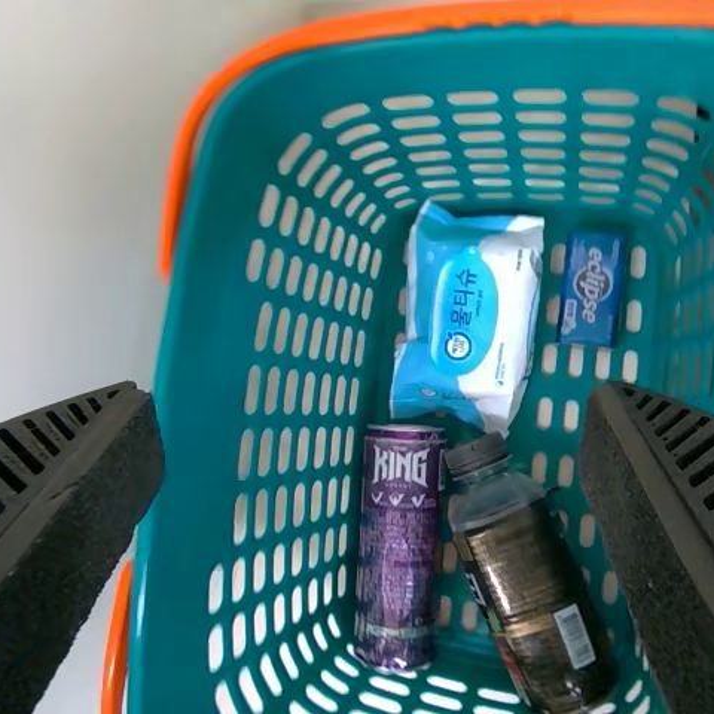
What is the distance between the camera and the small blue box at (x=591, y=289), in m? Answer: 0.383 meters, roughly.
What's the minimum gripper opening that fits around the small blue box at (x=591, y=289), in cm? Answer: The small blue box at (x=591, y=289): about 3.6 centimeters.
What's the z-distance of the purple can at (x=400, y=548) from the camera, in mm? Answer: Somewhere near 364 millimeters.
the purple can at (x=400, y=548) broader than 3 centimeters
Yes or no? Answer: yes
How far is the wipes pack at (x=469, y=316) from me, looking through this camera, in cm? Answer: The wipes pack at (x=469, y=316) sits about 37.5 centimeters away.
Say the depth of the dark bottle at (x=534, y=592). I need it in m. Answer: Looks like 0.329 meters.
